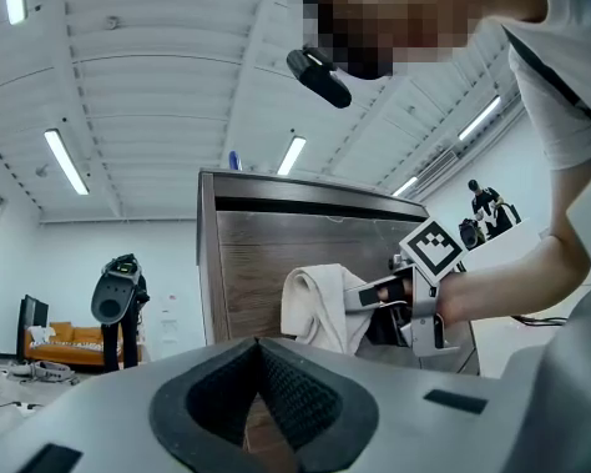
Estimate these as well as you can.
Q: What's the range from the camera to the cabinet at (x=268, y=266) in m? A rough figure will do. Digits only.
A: 0.3
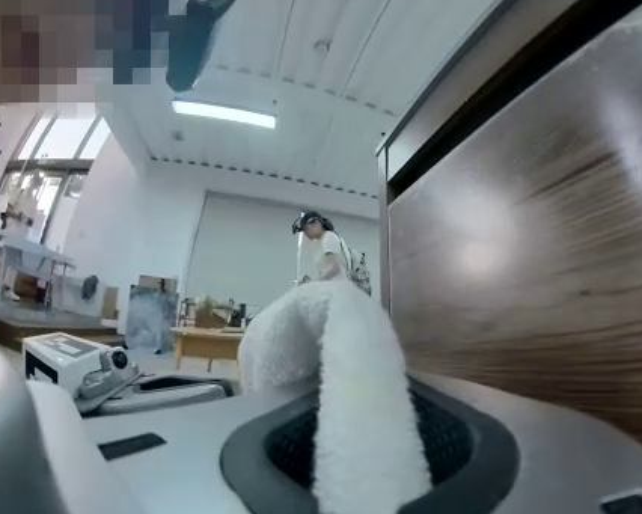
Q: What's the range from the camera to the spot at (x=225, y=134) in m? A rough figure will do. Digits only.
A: 3.1
